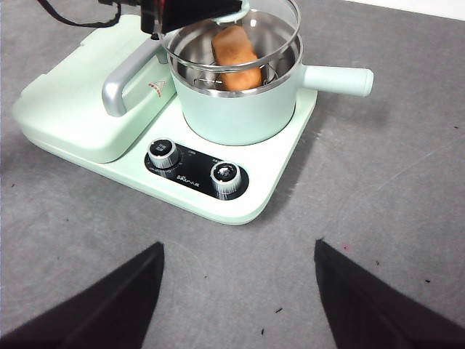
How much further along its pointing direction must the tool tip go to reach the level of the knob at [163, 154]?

roughly 25.7 centimeters

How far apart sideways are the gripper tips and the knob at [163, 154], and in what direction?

8.6 centimeters left

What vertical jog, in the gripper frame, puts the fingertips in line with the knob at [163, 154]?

4.5 centimeters down

